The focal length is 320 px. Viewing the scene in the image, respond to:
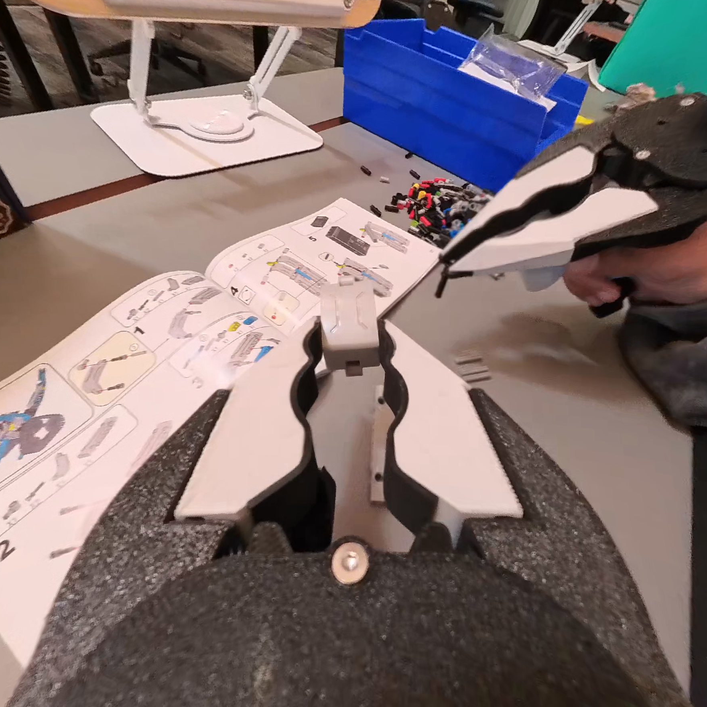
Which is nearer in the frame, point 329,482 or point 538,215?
point 329,482

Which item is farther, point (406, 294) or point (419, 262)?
point (419, 262)

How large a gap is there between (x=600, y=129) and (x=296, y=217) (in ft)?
0.79

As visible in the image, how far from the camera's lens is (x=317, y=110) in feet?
1.59

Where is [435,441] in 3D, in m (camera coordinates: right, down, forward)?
(0.020, 0.021, 0.078)

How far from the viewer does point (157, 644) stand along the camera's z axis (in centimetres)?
4.3

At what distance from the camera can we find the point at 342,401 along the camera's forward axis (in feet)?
0.69

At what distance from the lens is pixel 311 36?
3.21 m

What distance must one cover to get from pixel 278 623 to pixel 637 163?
24.7 cm

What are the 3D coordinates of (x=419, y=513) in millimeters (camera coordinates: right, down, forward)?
(15, 35, 71)

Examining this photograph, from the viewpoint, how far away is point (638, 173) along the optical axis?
0.17 m

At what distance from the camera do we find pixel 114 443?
0.17 metres

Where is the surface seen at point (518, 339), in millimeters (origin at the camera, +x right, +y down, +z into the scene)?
(141, -12, 274)

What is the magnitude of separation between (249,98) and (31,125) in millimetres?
234

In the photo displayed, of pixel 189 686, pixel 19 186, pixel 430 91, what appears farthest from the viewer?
pixel 430 91

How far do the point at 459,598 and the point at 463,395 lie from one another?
0.05 m

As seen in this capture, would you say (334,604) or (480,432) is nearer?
(334,604)

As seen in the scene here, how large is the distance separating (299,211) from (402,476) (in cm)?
31.5

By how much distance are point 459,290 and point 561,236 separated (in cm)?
13.0

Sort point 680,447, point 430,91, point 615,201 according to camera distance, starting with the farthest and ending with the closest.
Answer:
1. point 430,91
2. point 680,447
3. point 615,201

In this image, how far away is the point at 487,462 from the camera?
0.238ft

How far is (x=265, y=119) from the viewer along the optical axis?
16.90 inches

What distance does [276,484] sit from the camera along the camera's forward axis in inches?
2.64
